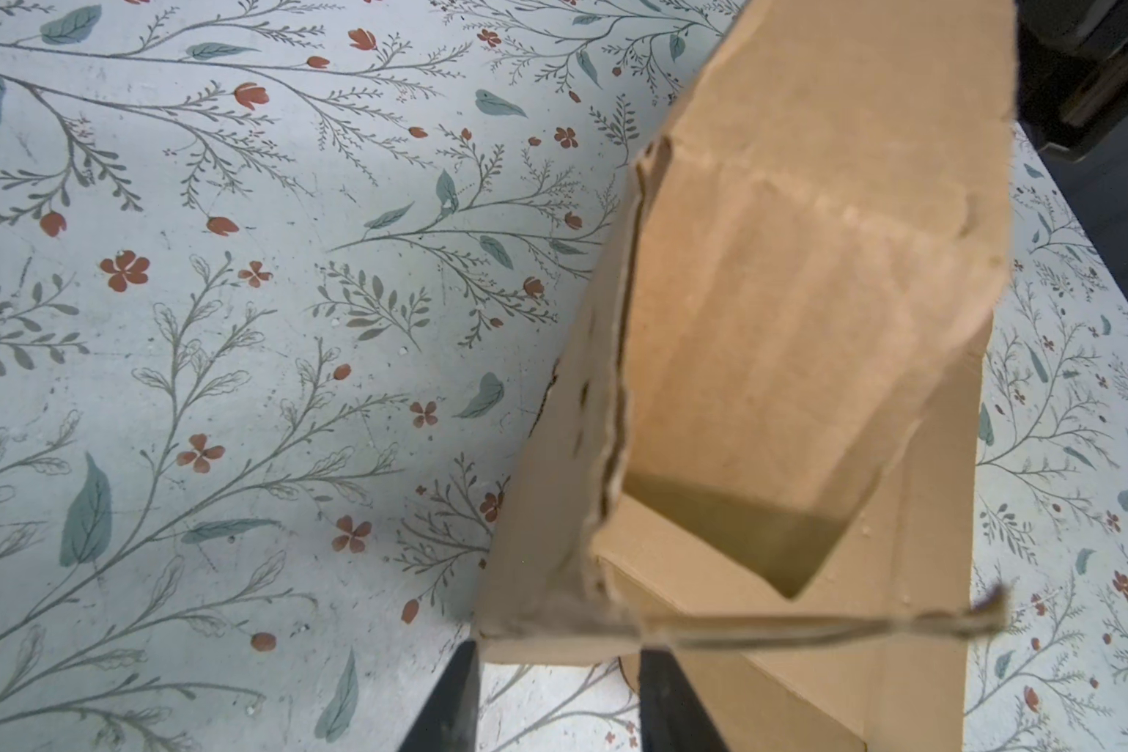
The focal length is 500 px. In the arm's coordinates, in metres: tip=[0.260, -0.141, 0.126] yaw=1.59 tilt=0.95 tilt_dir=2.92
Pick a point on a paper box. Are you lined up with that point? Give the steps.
Paper box: pixel (745, 465)
Where the gripper would land if it went straight down: (460, 652)
Error right in the picture: about 0.021 m
Error up in the picture: about 0.029 m
Picture right, in the arm's axes = (cos(yaw), sin(yaw)) = (cos(1.59), sin(1.59)) = (-0.019, 1.000)
Picture up, in the arm's axes = (-sin(yaw), cos(yaw)) = (-1.000, -0.019)
Move = error right * picture right + error up * picture up = 0.021 * (-0.019, 1.000) + 0.029 * (-1.000, -0.019) = (-0.029, 0.020) m
Target = tip + move = (0.260, -0.141) + (-0.029, 0.020) = (0.231, -0.121) m
Distance to move = sqrt((-0.029)^2 + 0.020^2) = 0.035 m
Lined up (within 0.02 m)? 0.035 >= 0.02, so no
